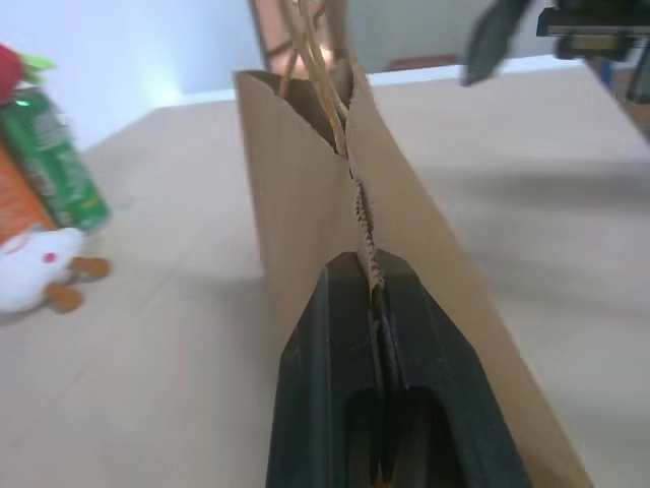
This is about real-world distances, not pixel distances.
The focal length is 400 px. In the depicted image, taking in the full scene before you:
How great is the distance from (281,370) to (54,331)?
319 mm

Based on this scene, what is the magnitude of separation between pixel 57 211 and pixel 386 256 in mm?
430

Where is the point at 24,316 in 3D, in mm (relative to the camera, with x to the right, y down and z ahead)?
(-247, 61, 330)

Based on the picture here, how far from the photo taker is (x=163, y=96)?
86.0 centimetres

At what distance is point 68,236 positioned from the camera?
1.173ft

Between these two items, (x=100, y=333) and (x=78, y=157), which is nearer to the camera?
(x=100, y=333)

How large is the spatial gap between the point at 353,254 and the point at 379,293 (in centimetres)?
1.3

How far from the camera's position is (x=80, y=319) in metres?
0.313

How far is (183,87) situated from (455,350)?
0.990m

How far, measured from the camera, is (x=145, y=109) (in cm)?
81.7

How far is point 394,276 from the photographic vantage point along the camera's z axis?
0.245 ft

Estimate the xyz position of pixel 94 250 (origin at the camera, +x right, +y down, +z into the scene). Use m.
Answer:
(-0.224, 0.007, 0.392)

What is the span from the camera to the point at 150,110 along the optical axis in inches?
32.77

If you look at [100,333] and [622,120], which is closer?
[100,333]

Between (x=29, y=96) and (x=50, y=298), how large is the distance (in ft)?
0.634

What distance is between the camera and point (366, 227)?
83 mm

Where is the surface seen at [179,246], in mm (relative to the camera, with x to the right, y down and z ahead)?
(-133, 3, 370)

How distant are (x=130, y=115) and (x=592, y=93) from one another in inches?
30.26

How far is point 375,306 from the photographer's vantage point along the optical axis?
0.231 ft

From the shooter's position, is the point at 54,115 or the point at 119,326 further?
the point at 54,115

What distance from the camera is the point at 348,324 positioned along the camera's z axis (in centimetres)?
6.5
